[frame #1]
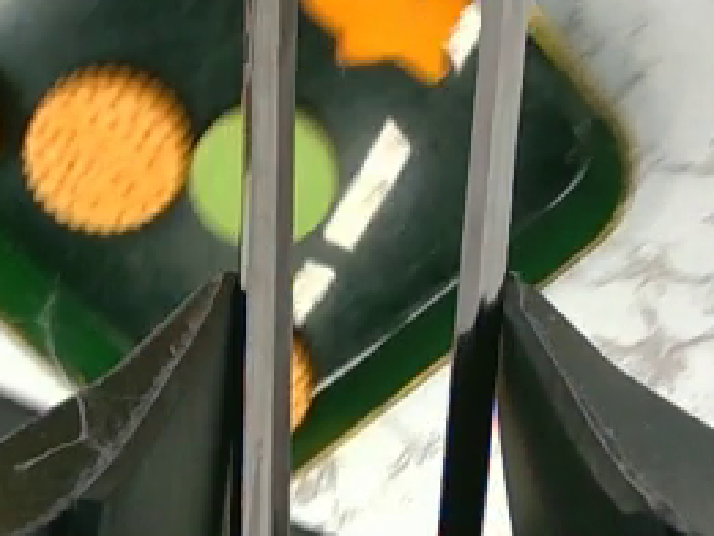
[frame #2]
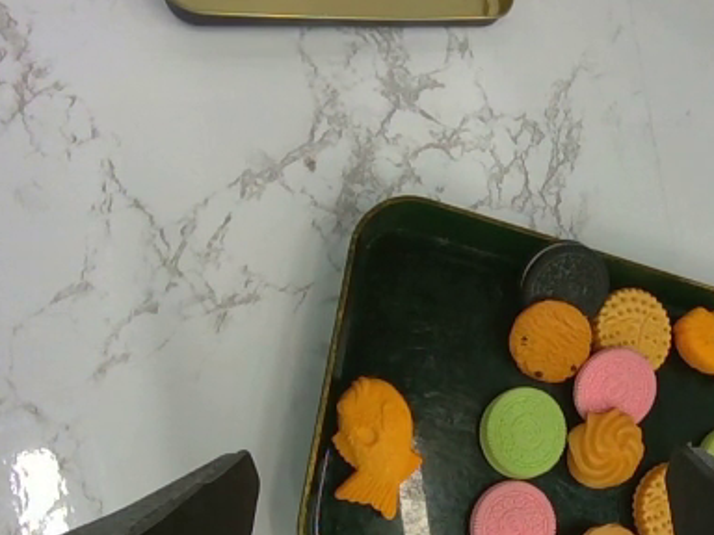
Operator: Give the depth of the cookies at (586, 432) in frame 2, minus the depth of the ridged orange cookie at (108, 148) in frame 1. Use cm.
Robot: 4.9
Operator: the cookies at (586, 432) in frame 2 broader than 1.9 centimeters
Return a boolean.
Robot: True
